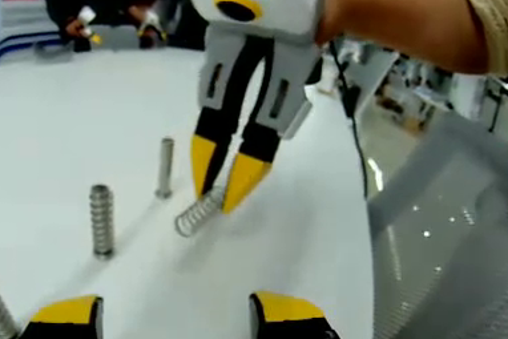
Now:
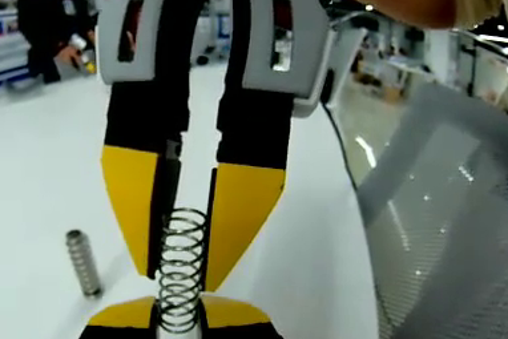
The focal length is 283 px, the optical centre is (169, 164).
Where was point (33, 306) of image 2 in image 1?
[41, 258]
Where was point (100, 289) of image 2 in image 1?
[112, 250]
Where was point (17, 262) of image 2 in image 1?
[30, 213]
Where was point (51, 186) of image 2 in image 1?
[72, 147]
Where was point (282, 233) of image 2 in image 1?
[294, 227]
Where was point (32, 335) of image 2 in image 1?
[35, 286]
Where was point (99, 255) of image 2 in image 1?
[113, 219]
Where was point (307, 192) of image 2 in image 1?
[322, 195]
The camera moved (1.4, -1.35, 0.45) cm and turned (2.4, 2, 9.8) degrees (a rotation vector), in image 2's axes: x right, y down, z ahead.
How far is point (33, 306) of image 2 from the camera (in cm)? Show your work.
In image 1: (41, 258)
Lens distortion: too large to triangulate
Depth ≈ 17.6 cm
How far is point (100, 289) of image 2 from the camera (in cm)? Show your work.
In image 1: (112, 250)
Lens distortion: too large to triangulate
Depth ≈ 19.1 cm
